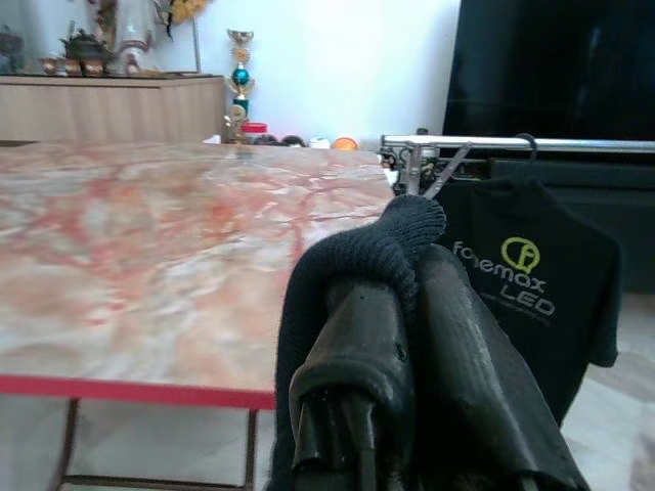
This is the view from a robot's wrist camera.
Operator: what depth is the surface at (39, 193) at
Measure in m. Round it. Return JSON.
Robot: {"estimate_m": 0.61}
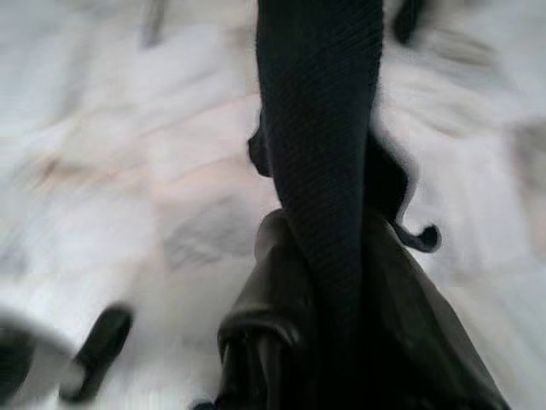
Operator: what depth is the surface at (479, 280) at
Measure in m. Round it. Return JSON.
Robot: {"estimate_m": 0.71}
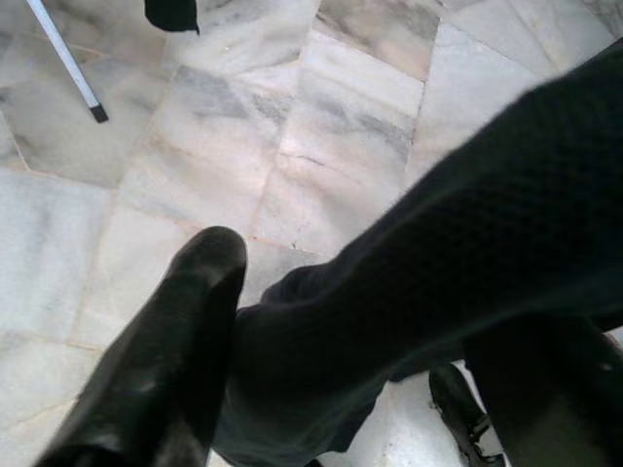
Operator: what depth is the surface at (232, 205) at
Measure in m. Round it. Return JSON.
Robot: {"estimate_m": 0.78}
